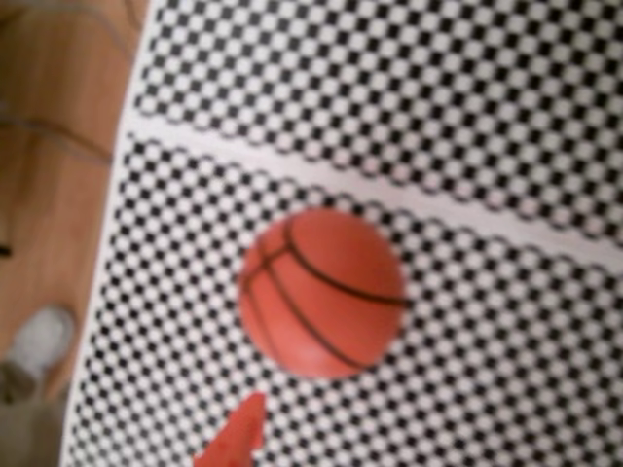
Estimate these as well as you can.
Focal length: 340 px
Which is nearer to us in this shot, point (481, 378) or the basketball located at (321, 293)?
The basketball located at (321, 293).
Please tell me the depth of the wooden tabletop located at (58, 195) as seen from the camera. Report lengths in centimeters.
93.2 centimeters.
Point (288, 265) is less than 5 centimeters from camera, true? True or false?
False.
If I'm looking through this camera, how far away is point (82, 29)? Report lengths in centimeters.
87.6 centimeters.
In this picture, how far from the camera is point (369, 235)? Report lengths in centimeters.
11.2 centimeters.
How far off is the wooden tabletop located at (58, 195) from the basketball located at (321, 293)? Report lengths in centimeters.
109.2 centimeters.
